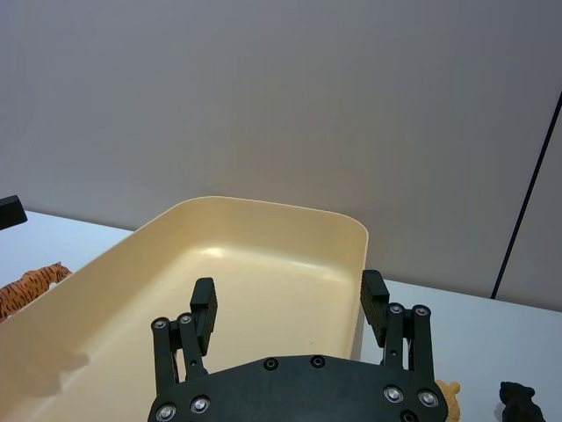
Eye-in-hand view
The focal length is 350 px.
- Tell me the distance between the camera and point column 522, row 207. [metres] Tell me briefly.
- Looks like 0.358 meters.
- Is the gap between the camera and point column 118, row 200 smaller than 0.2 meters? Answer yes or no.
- No
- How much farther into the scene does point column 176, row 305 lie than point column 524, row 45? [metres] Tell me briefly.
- Roughly 0.096 meters farther from the camera.
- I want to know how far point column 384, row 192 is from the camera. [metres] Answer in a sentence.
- Point column 384, row 192 sits about 0.399 meters away.
